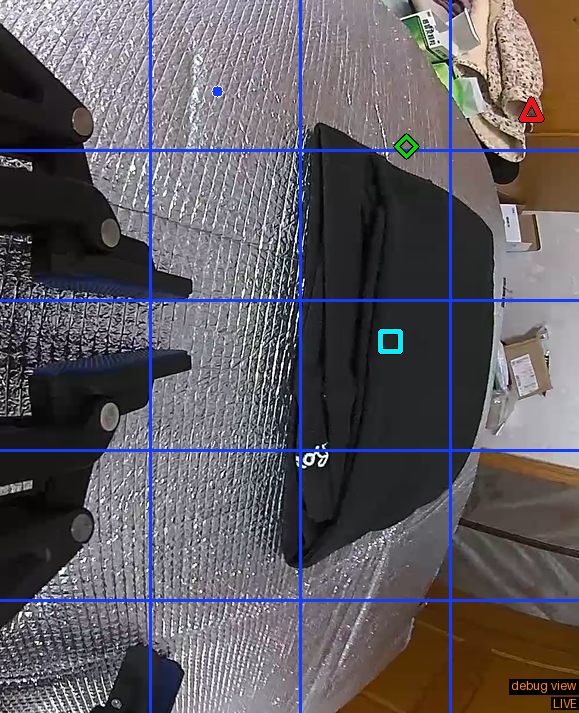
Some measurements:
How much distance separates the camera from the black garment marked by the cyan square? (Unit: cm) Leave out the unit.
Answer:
17.7
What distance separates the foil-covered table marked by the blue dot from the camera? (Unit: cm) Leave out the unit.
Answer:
12.0
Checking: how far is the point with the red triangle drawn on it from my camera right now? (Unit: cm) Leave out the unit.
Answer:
47.4
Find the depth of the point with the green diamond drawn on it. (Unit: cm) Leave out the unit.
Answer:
23.2
